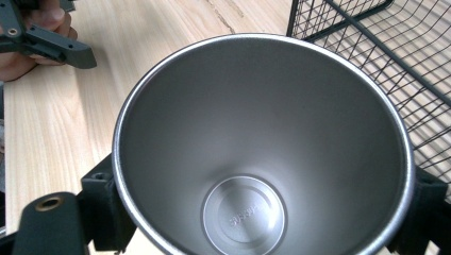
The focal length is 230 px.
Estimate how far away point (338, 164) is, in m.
0.09
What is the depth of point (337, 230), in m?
0.08
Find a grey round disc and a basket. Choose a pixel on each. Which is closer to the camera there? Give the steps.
Grey round disc: at (243, 207), depth ≈ 12.2 cm
Basket: at (388, 34), depth ≈ 25.4 cm
Depths: 12.2 < 25.4
Answer: grey round disc
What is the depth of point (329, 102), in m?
0.09
